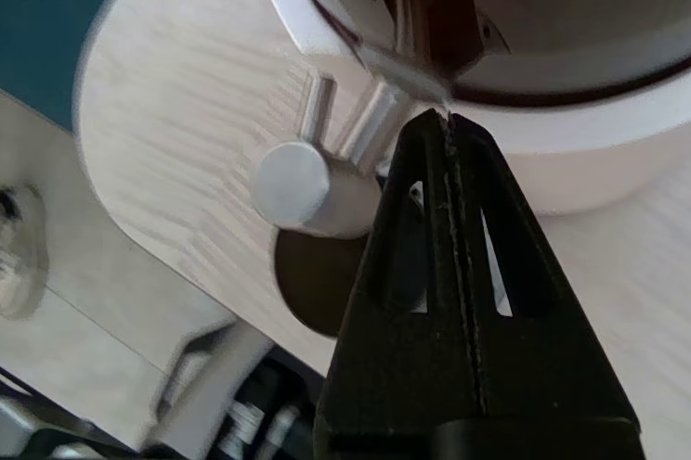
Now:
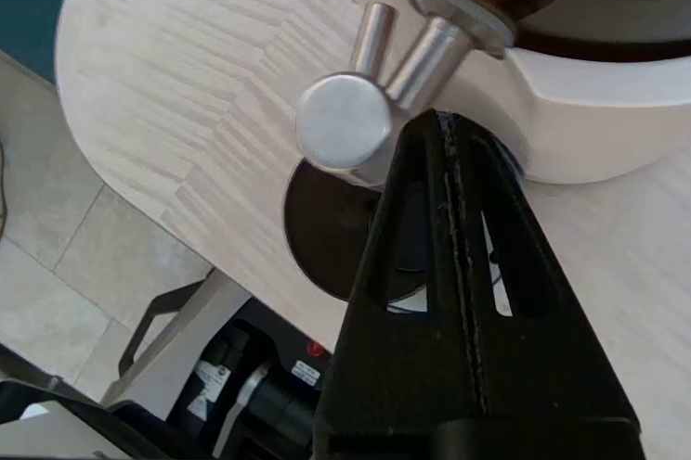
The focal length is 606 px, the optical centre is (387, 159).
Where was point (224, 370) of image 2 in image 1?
[257, 411]
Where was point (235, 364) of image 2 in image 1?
[266, 403]
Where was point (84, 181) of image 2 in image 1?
[119, 229]
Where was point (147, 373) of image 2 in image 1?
[183, 416]
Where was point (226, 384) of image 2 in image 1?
[260, 425]
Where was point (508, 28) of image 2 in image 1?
[443, 88]
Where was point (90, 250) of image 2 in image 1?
[126, 297]
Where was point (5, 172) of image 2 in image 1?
[45, 226]
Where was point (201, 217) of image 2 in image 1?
[215, 262]
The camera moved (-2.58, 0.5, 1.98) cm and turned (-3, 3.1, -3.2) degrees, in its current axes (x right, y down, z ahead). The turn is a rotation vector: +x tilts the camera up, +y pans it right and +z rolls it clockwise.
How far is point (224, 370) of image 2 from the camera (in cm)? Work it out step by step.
Match in image 1: (257, 411)
Lens distortion: small
Corrected for the turn = (257, 411) rotated by (3, -3.1, 3.2) degrees = (212, 369)
Parallax in x = 212 - 224 = -12 px
Pixels from centre = 212 - 387 = -175 px
Depth = (focal length × move right - pixels from centre × move ahead) / parallax = (606 × (-2.58) - (-175) × 1.98) / (-12) = (-1563.48 - (-346.5)) / (-12) = -1216.98 / (-12) = 101.4 cm
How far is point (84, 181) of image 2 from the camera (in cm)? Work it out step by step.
Match in image 1: (119, 229)
Lens distortion: small
Corrected for the turn = (119, 229) rotated by (3, -3.1, 3.2) degrees = (77, 182)
Parallax in x = 77 - 84 = -7 px, too small to triangulate
Estimated depth ≈ 132.9 cm
